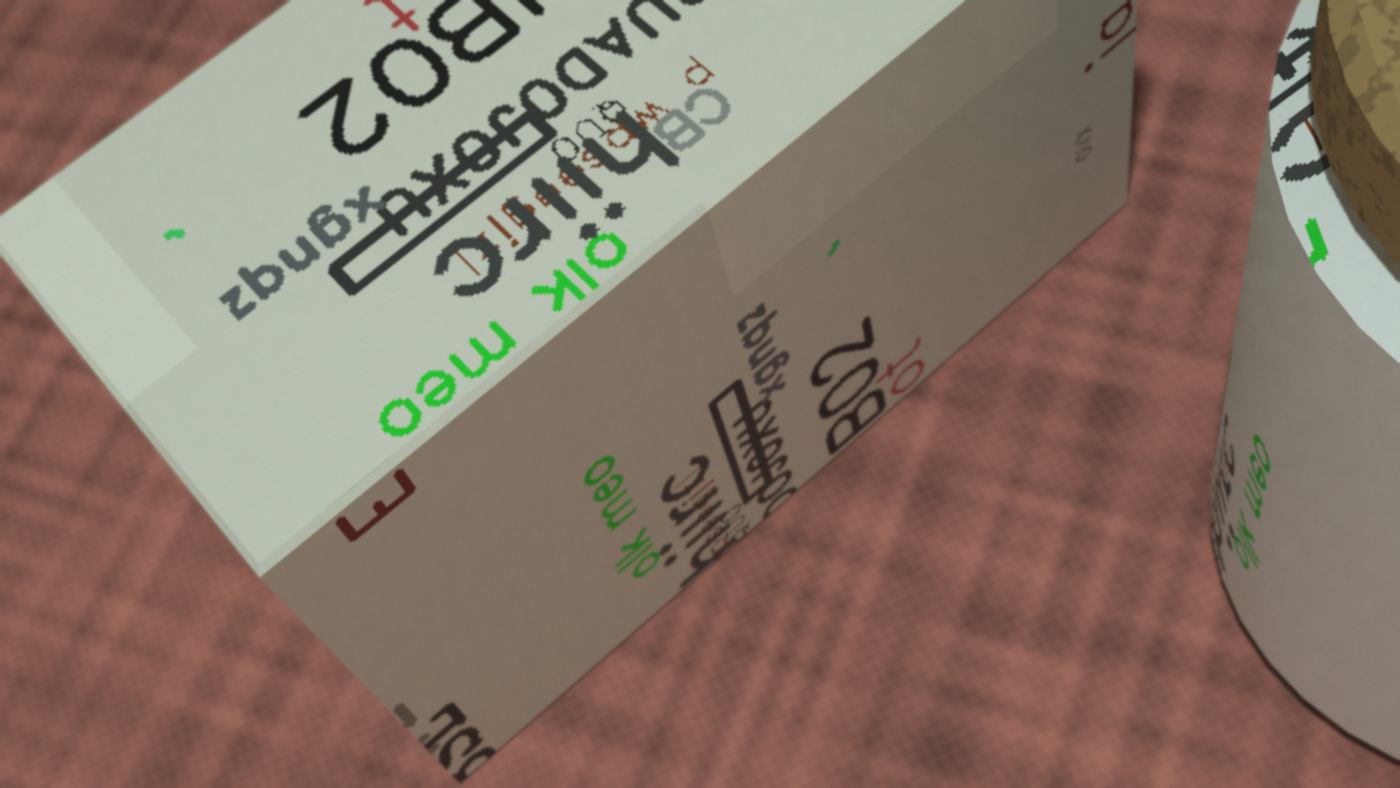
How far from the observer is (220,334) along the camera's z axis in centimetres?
19.6

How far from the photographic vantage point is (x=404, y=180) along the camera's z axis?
0.202 m

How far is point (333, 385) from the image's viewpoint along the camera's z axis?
19.0 centimetres

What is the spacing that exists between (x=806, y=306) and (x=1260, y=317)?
0.059 m

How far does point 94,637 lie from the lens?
262mm

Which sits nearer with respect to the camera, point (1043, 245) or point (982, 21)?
point (982, 21)

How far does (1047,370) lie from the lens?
0.257m

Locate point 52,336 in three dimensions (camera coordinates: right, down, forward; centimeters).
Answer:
(-10.2, -0.9, 29.0)

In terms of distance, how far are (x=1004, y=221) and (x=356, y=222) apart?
89 millimetres

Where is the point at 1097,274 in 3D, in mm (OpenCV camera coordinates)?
(57, -17, 263)

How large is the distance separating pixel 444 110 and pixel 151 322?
4.0cm

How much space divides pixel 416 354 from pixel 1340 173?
92 mm

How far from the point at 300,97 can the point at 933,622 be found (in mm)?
105

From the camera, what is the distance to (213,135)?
210 mm

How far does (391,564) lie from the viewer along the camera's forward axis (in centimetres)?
19.6

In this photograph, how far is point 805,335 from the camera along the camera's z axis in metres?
0.226

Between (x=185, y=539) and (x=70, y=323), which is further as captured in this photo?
(x=185, y=539)

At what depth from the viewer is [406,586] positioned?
7.92 inches

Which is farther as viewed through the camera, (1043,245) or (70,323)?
(1043,245)

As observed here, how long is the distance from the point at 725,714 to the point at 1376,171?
0.402 feet

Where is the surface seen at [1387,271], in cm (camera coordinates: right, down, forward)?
(5.8, -1.0, 15.4)
